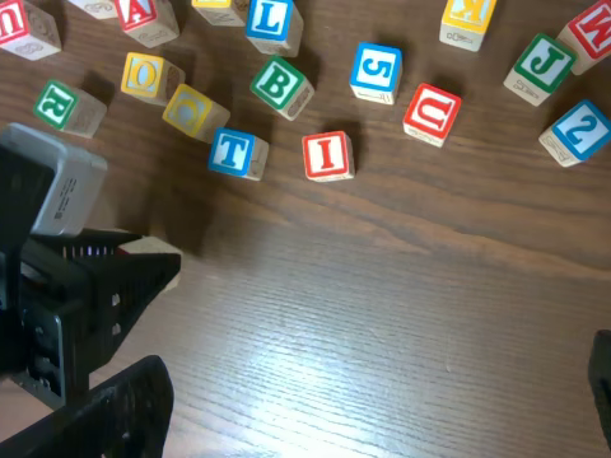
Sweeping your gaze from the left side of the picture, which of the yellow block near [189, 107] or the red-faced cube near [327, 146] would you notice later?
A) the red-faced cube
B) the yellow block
A)
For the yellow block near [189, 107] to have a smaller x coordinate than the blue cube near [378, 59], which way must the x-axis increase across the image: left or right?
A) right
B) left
A)
